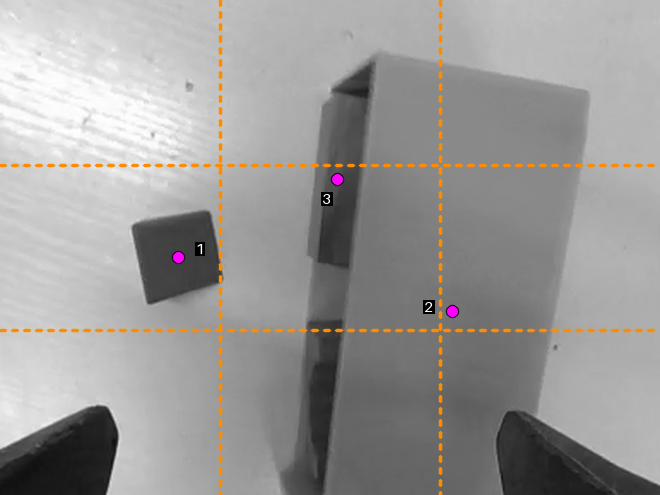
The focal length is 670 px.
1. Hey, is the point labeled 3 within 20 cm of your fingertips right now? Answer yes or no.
yes
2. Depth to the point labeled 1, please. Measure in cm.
approximately 25.6 cm
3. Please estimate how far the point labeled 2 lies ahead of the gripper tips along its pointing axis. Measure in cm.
approximately 5.8 cm
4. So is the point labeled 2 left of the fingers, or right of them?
right
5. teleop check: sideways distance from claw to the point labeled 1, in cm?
left: 5.3 cm
